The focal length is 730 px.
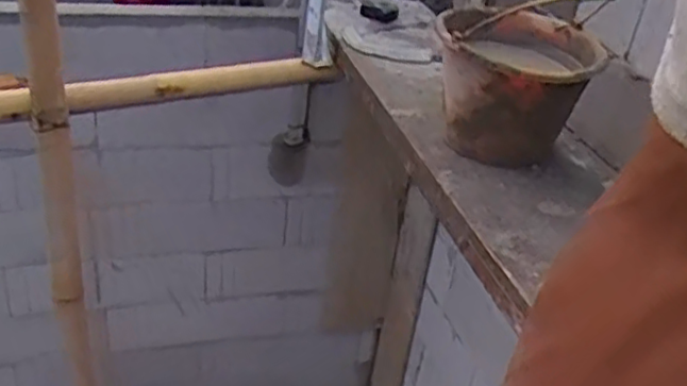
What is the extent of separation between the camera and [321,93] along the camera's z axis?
7.280 ft

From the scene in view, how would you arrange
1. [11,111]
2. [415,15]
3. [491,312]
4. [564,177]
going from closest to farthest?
[564,177]
[11,111]
[415,15]
[491,312]

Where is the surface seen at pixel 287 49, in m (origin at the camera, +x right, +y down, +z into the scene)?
(-0.155, -0.400, 2.019)

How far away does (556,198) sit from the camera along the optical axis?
1.128m

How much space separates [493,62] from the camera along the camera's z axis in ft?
3.563

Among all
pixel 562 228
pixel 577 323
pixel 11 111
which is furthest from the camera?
pixel 11 111

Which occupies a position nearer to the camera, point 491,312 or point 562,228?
point 562,228

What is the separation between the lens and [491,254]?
101.0 centimetres

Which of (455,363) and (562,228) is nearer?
(562,228)

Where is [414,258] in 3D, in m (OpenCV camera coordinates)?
(0.250, 0.233, 2.569)

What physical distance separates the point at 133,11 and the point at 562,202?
163.5 centimetres

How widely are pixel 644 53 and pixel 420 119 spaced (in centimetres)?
44.2

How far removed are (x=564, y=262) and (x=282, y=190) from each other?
2.094m

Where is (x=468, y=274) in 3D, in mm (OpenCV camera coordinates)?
(380, 248, 2207)

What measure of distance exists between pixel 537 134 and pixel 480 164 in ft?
0.347

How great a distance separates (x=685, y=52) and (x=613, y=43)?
1.251 meters

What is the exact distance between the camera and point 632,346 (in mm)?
337

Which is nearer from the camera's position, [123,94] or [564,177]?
[564,177]

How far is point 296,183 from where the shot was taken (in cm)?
240.5

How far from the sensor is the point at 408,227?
253.4cm

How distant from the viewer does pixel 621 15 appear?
4.610 ft

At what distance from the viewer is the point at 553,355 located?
353mm
